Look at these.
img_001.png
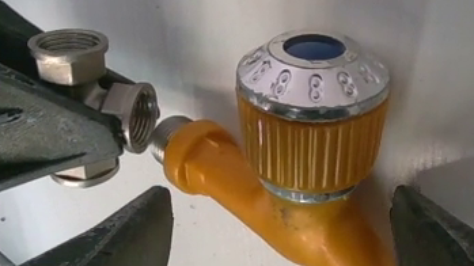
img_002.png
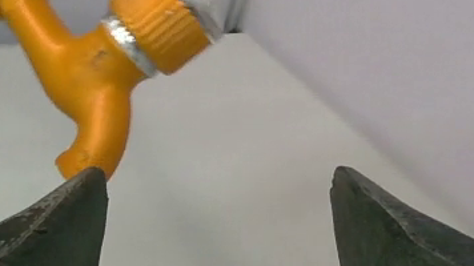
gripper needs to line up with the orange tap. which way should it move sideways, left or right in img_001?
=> right
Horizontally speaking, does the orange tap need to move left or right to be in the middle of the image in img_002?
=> right
